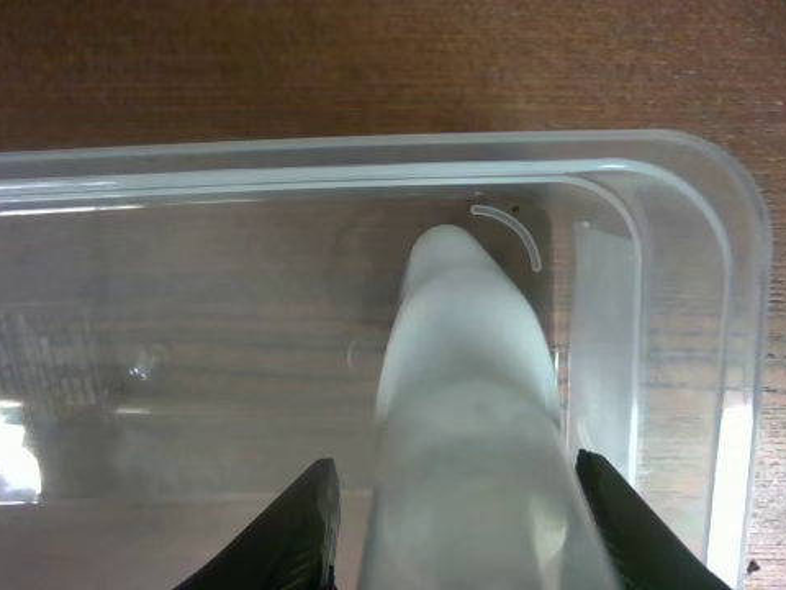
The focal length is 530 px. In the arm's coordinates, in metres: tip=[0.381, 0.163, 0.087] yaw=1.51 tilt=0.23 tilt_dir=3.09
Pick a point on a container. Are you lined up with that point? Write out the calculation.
Container: at (158, 294)
Spot straight below the gripper: (437, 337)
Offset right in the image ≈ -0.098 m
Offset up in the image ≈ 0.015 m
Image right, in the arm's axes = (cos(yaw), sin(yaw)) = (cos(1.51), sin(1.51)) = (0.061, 0.998)
Image up, in the arm's axes = (-sin(yaw), cos(yaw)) = (-0.998, 0.061)
Move = offset right × image right + offset up × image up = -0.098 × (0.061, 0.998) + 0.015 × (-0.998, 0.061) = (-0.021, -0.097) m
Target = tip + move = (0.381, 0.163) + (-0.021, -0.097) = (0.360, 0.066) m
Distance to move = √((-0.021)² + (-0.097)²) = 0.099 m
Lined up (within 0.02 m)? 0.099 ≥ 0.02, so no
